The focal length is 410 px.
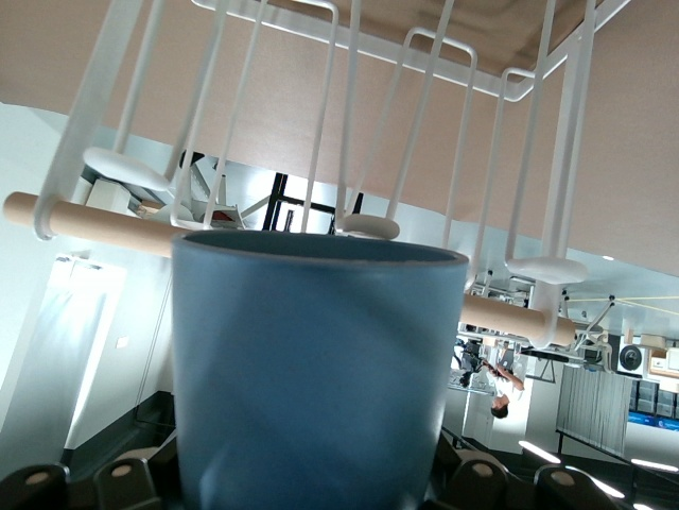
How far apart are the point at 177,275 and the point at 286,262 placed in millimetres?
32

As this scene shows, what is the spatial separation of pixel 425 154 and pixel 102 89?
0.31 m

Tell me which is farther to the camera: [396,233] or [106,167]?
[396,233]

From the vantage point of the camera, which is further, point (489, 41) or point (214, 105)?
point (214, 105)

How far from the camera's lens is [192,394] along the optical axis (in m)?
0.09

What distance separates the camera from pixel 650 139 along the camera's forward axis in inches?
12.40

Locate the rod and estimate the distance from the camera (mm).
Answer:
[90, 226], 163 mm

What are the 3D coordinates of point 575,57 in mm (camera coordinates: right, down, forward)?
(129, -112, 227)

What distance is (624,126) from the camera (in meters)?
0.31

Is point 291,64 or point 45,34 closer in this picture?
point 291,64

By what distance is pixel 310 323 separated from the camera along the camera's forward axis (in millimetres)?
81

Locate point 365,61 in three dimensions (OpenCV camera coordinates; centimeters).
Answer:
(1.6, -14.1, 29.1)

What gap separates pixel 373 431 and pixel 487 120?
0.30 meters

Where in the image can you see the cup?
(319, 373)

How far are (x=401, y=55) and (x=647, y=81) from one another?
0.15 metres

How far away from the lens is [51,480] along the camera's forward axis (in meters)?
0.10

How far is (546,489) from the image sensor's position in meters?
0.10

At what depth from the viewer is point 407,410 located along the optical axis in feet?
0.30

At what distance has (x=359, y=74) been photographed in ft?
1.01
